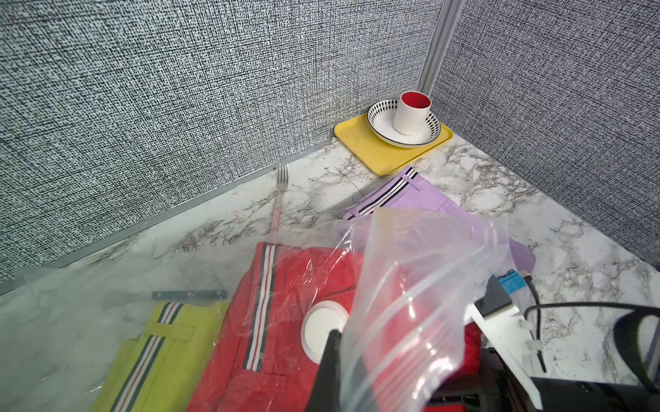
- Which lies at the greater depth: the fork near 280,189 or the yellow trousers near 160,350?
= fork
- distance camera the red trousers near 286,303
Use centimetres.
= 26.4
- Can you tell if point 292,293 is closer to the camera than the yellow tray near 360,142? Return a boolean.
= True
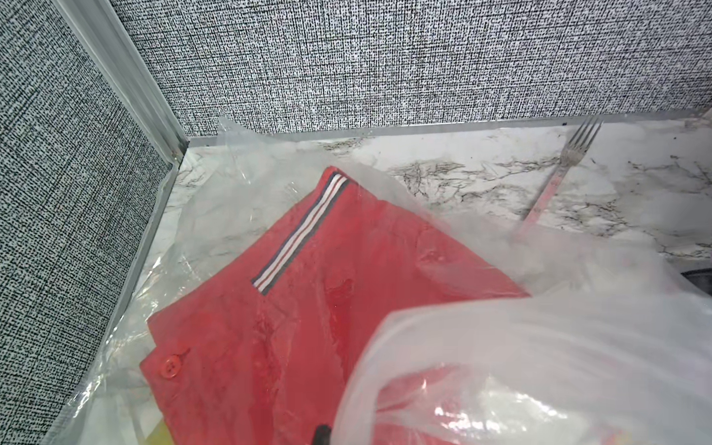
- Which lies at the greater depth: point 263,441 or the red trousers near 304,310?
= red trousers near 304,310
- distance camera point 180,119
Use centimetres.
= 53.6
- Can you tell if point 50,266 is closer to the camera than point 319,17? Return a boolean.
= True
